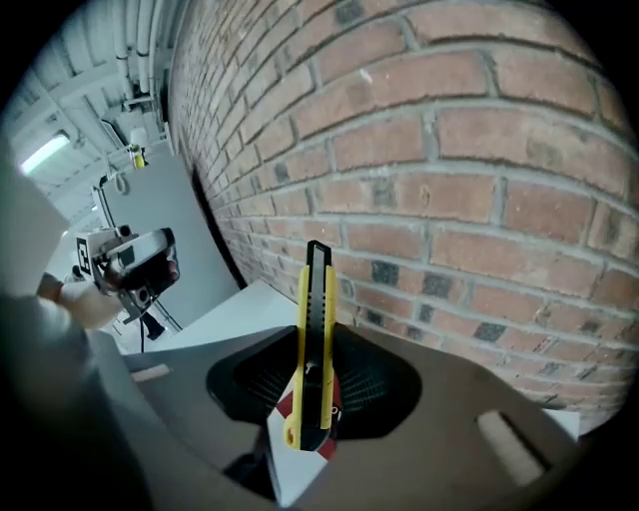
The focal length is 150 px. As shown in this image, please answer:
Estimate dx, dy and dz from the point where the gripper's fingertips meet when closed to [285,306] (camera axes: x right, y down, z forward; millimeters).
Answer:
(-122, 143, 424)

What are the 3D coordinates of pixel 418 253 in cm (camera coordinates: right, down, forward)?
(12.5, -0.1, 17.1)

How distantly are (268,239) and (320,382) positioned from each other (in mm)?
407

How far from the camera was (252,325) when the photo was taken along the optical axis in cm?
47.8

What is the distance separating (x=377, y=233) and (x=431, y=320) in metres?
0.170

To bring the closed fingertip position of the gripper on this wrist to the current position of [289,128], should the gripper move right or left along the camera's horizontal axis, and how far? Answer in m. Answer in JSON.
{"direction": "left", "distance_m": 0.042}

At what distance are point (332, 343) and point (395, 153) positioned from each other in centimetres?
18.9

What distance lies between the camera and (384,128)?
124mm

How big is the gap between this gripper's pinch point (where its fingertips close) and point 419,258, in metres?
0.158

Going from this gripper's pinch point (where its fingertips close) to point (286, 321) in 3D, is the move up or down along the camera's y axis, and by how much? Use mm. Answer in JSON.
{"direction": "down", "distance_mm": 172}

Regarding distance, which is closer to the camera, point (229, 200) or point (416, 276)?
point (416, 276)

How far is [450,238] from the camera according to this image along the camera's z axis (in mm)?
136

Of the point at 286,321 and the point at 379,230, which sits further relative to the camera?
the point at 286,321

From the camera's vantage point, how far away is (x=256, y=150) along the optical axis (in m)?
0.273

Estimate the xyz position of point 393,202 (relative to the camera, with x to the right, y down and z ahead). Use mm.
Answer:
(87, -61, 162)

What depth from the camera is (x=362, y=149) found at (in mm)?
152

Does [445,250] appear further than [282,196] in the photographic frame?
No

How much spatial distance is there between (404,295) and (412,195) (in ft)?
0.502

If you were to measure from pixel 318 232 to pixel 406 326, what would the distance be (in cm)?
24.3

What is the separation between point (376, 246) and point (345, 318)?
23.9 centimetres

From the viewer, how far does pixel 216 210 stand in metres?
0.742

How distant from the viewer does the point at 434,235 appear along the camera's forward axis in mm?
148

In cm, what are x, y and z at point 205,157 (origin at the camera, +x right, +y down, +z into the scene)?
(-51.6, -43.4, 51.1)

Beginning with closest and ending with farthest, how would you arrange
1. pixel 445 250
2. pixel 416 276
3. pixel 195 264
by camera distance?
pixel 445 250 → pixel 416 276 → pixel 195 264

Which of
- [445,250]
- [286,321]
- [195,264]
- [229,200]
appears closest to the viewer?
[445,250]

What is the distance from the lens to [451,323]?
17.6 centimetres

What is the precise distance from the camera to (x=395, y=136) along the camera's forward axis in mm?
122
